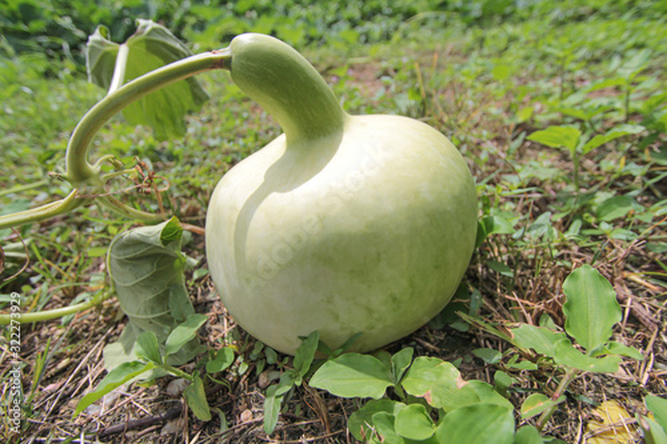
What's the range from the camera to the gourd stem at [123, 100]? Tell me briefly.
About 328 mm from the camera.
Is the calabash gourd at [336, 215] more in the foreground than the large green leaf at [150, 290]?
Yes.
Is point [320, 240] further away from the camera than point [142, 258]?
No.
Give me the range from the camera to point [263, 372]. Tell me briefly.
Its depth is about 389 mm.
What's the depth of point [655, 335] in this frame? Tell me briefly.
374 mm from the camera.
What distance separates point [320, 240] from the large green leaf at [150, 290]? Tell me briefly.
About 168 mm apart.
